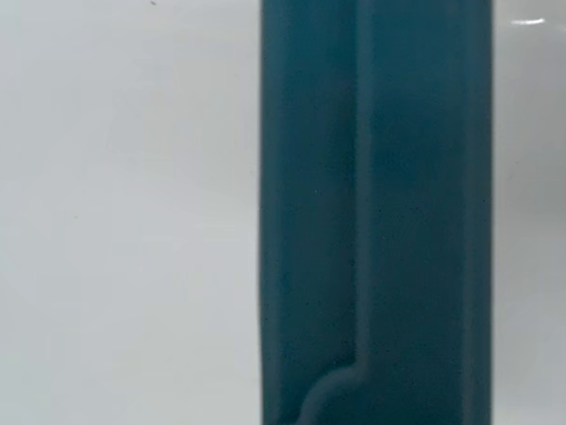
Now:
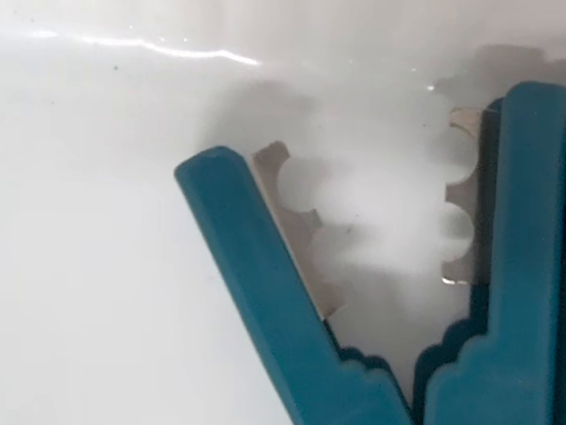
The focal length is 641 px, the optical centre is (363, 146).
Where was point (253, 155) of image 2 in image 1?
hidden
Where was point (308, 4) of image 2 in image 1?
out of view
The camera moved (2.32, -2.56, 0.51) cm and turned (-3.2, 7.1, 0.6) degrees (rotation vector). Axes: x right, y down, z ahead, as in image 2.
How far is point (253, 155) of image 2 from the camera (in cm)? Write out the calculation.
Match in image 1: hidden, so can't triangulate
Depth ≈ 17.5 cm
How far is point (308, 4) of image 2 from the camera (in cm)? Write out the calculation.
Match in image 1: out of view, so can't triangulate
Depth ≈ 16.2 cm
